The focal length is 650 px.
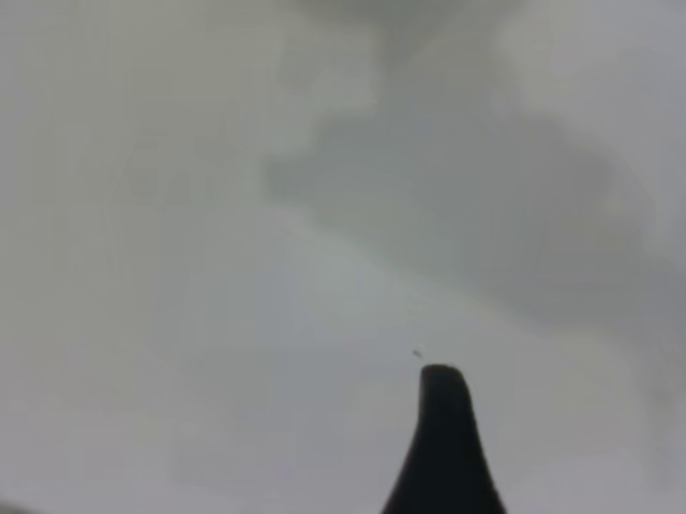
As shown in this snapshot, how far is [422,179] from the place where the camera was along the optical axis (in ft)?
1.06

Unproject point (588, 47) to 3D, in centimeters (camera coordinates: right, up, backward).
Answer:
(10.5, 9.5, -29.0)

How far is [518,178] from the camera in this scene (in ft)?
1.05

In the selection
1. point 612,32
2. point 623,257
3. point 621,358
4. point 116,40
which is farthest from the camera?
point 621,358

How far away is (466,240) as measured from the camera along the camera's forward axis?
33.7 cm

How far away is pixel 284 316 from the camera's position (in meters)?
0.37

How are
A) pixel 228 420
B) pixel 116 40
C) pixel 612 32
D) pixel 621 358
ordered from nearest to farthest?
1. pixel 612 32
2. pixel 116 40
3. pixel 621 358
4. pixel 228 420

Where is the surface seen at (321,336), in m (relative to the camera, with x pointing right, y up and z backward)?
(-0.017, -0.041, -0.371)

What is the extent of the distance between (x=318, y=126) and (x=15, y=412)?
0.27 m

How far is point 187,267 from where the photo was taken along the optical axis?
0.36 m

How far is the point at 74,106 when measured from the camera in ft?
1.06

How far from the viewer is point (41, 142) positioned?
1.097 feet

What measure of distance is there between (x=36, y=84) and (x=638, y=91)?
0.923 feet

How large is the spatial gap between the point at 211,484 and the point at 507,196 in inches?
10.49

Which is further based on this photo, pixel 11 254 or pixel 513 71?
pixel 11 254

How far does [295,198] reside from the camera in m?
0.34

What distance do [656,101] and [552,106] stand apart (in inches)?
1.77

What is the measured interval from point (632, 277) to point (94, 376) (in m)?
0.31

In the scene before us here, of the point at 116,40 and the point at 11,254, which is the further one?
the point at 11,254

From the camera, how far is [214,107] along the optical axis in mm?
318

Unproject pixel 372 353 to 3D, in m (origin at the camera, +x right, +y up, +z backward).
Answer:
(0.013, -0.051, -0.373)

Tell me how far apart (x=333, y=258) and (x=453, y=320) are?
0.244 feet
